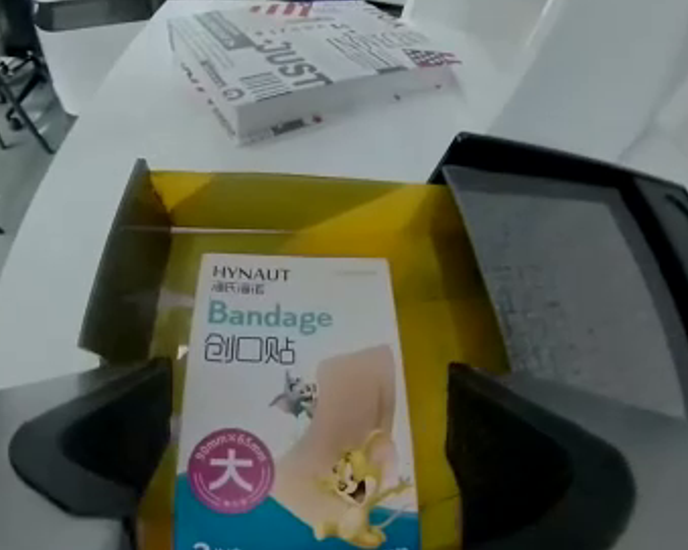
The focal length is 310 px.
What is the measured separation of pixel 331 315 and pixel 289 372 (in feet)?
0.096

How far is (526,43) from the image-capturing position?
0.406 meters

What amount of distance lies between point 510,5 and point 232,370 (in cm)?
59.3

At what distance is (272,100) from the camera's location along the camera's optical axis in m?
0.173

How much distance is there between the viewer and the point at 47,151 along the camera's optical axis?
2.788ft

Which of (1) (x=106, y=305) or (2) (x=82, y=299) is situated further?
(2) (x=82, y=299)

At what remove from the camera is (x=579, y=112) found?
23.4 centimetres

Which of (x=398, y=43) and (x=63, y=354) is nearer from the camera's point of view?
(x=63, y=354)

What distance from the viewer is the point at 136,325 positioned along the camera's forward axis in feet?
0.387

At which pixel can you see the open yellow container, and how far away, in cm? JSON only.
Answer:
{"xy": [130, 262], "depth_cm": 10.7}

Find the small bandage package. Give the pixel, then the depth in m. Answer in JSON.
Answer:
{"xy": [293, 427], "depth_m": 0.114}

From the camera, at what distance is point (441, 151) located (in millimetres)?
235

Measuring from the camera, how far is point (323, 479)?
109 millimetres

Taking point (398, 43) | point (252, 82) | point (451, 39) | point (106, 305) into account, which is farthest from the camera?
point (451, 39)

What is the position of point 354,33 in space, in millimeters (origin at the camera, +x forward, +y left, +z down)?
(239, -15, -231)

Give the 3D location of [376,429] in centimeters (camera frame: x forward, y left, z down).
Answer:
(12.0, -1.3, 6.1)

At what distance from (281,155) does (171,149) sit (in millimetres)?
77

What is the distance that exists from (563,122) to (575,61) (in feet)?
0.235

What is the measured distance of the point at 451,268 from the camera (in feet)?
0.584
